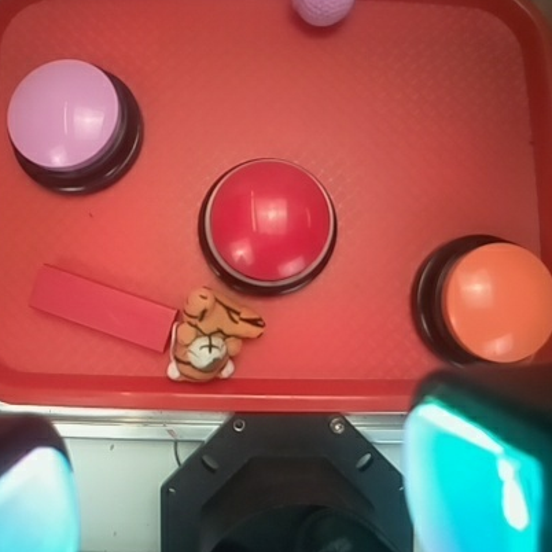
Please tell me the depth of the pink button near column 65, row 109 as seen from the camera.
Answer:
About 27 centimeters.
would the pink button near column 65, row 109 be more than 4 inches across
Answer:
no
